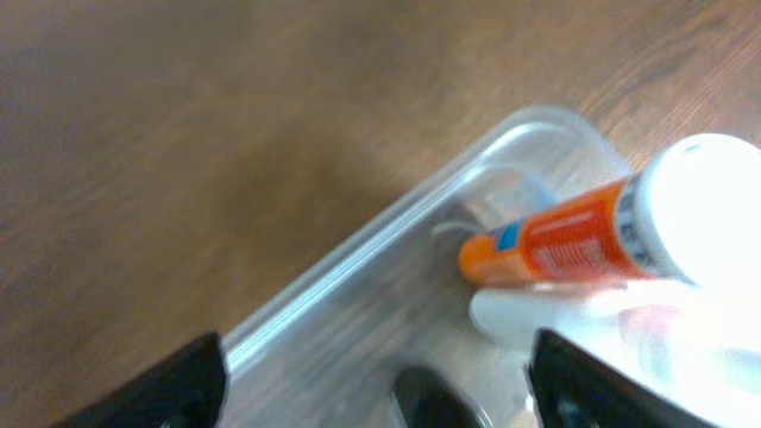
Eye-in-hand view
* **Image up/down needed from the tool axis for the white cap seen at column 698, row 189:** up
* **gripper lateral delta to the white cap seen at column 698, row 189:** 6.8cm right
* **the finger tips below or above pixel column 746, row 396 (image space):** above
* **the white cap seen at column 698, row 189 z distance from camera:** 8.1cm
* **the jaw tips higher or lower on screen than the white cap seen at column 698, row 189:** lower
